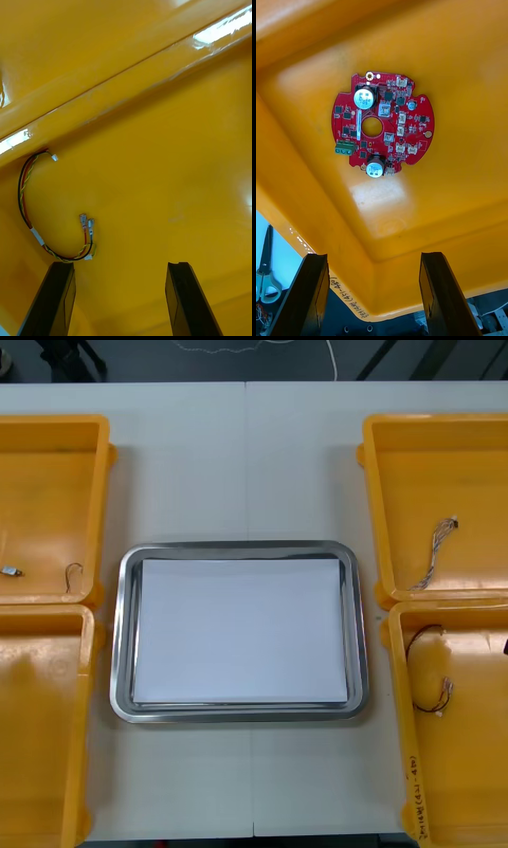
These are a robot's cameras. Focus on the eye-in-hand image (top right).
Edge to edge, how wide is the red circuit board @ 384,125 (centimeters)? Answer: That'd be about 9.0 cm.
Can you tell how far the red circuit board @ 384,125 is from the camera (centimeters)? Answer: I'd estimate 18.1 cm.
